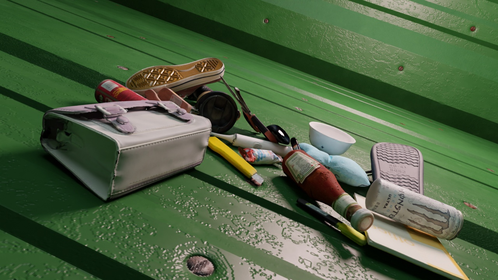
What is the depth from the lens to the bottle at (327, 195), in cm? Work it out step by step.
Opposite edges: (286, 153), (369, 228)
True size across the line of sight ≈ 18.5 cm
Size in pixels = √((369 − 286)² + (228 − 153)²) = 112 px
Focal length ≈ 360 px
Distance = focal length × true size ÷ size in pixels = 360 × 18.5 ÷ 112 = 59.5 cm
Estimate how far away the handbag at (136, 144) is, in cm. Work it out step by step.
Opposite edges: (40, 143), (211, 127)
True size across the line of sight ≈ 24.9 cm
Size in pixels = √((211 − 40)² + (143 − 127)²) = 172 px
Distance = focal length × true size ÷ size in pixels = 360 × 24.9 ÷ 172 = 52.1 cm
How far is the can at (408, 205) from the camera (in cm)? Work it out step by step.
Opposite edges: (367, 191), (461, 228)
True size across the line of sight ≈ 17.0 cm
Size in pixels = √((461 − 367)² + (228 − 191)²) = 101 px
Distance = focal length × true size ÷ size in pixels = 360 × 17.0 ÷ 101 = 60.6 cm
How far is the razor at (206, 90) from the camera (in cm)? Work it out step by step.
Opposite edges: (189, 95), (240, 116)
True size across the line of sight ≈ 14.5 cm
Size in pixels = √((240 − 189)² + (116 − 95)²) = 55 px
Distance = focal length × true size ÷ size in pixels = 360 × 14.5 ÷ 55 = 94.9 cm
